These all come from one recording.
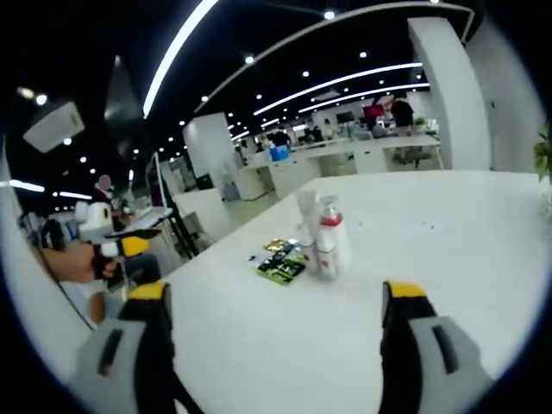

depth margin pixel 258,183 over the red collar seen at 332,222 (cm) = 363.2
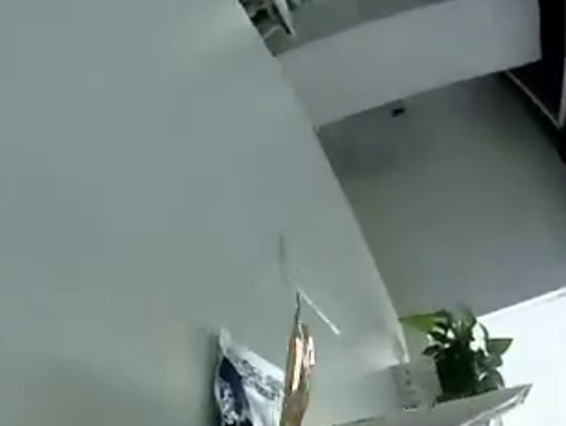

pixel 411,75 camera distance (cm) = 261.1
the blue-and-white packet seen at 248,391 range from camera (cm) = 23.5
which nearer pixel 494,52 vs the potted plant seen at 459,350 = potted plant seen at 459,350
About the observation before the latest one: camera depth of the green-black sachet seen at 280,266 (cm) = 43.1
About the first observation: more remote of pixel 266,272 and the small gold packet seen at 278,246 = small gold packet seen at 278,246
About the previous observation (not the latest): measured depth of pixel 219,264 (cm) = 52.7
